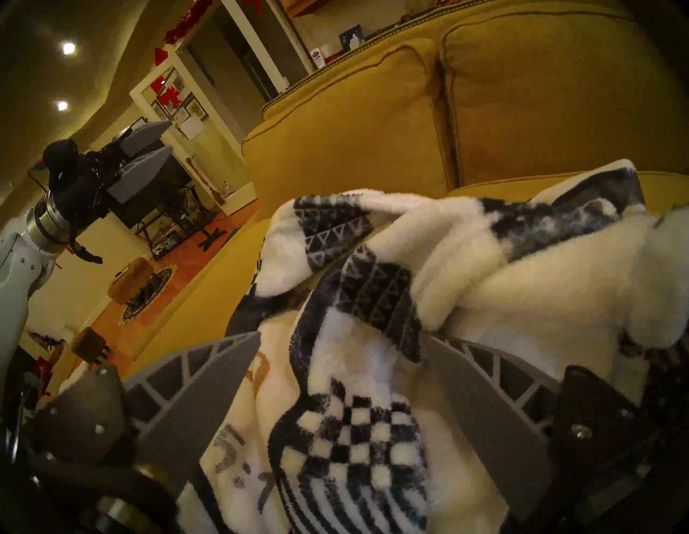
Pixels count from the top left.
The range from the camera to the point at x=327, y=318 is 147 millimeters.
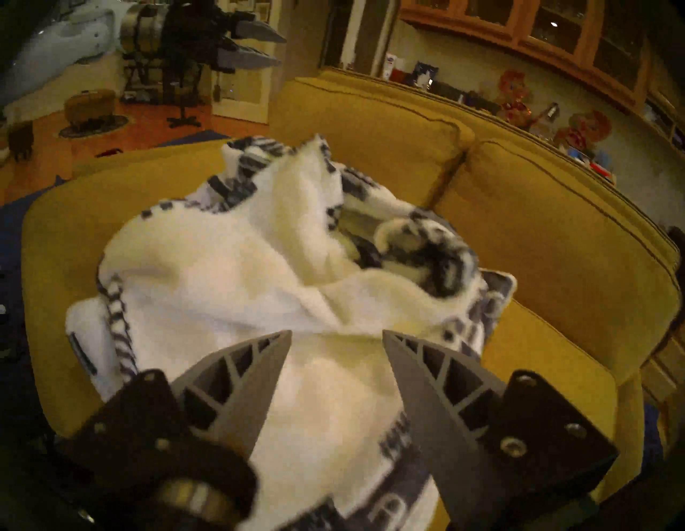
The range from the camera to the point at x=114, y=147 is 2084 millimeters.
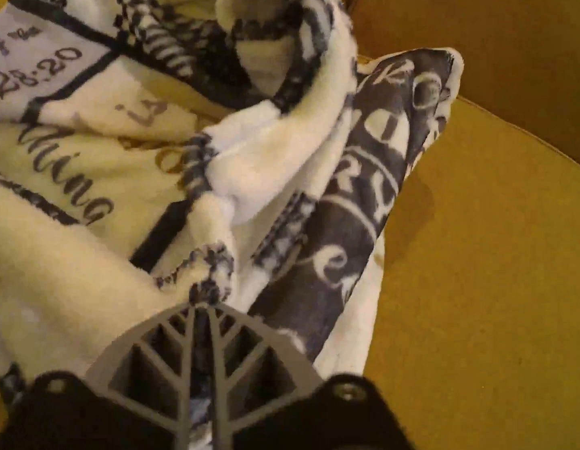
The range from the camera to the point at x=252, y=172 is 169 millimeters.
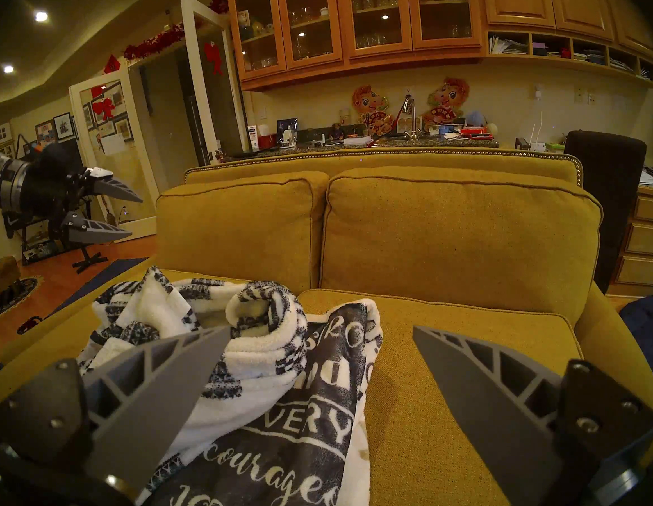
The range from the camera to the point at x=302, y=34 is 1716 millimeters.
